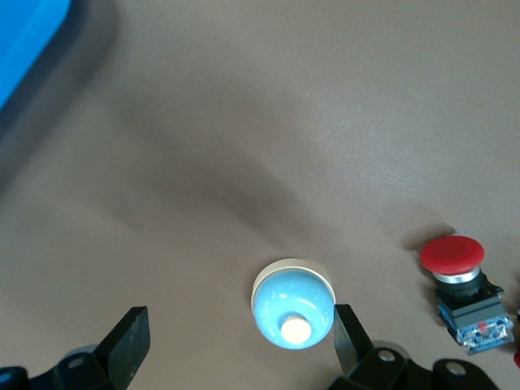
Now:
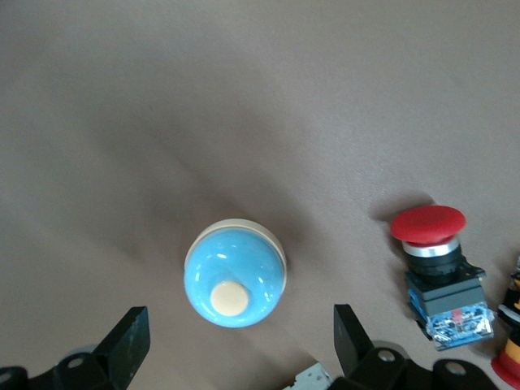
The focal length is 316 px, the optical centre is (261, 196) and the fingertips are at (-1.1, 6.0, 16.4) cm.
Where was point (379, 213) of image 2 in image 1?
[409, 243]
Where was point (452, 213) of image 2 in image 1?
[472, 246]
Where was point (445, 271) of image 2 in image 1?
[470, 293]
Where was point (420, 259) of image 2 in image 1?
[448, 285]
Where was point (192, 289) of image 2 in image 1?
[263, 323]
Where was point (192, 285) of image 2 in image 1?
[262, 319]
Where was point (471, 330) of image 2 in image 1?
[495, 337]
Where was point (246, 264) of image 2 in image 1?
[304, 300]
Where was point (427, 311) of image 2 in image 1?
[457, 325]
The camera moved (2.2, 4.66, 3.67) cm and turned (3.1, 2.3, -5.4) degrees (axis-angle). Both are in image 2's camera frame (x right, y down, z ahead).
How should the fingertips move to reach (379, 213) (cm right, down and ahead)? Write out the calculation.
Match in image 1: (409, 243)
Lens distortion: small
Corrected for the turn = (409, 243) rotated by (-3.1, -2.3, 5.4) degrees = (389, 273)
Disparity in y = 273 - 213 = 60 px
Pixels from centre = 273 - 196 = 77 px
Depth = (focal length · move down - pixels from centre · move ahead) / disparity = (316 · 4.66 - 77 · 3.67) / 60 = (1472.56 - 282.59) / 60 = 1189.97 / 60 = 19.8 cm
Right of the camera = (x - centre x) · depth / focal length = (379 - 261) · 19.8 / 316 = 7.4 cm
Down from the camera = (y - centre y) · depth / focal length = (213 - 196) · 19.8 / 316 = 1.1 cm
Offset = (right, down, depth) - fingertips = (7.4, 1.1, 19.8) - (-1.1, 6.0, 16.4) = (8.5, -4.9, 3.4) cm
Would the fingertips close on that exact spot? no
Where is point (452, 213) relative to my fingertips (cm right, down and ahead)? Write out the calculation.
Match in image 1: (472, 246)
Lens distortion: small
Corrected for the turn = (472, 246) rotated by (-3.1, -2.3, 5.4) degrees = (450, 281)
Disparity in y = 281 - 213 = 68 px
Pixels from centre = 281 - 196 = 85 px
Depth = (focal length · move down - pixels from centre · move ahead) / disparity = (316 · 4.66 - 85 · 3.67) / 68 = (1472.56 - 311.95) / 68 = 1160.61 / 68 = 17.1 cm
Right of the camera = (x - centre x) · depth / focal length = (452 - 261) · 17.1 / 316 = 10.3 cm
Down from the camera = (y - centre y) · depth / focal length = (213 - 196) · 17.1 / 316 = 0.9 cm
Offset = (right, down, depth) - fingertips = (10.3, 0.9, 17.1) - (-1.1, 6.0, 16.4) = (11.4, -5.1, 0.7) cm
Would the fingertips close on that exact spot? no
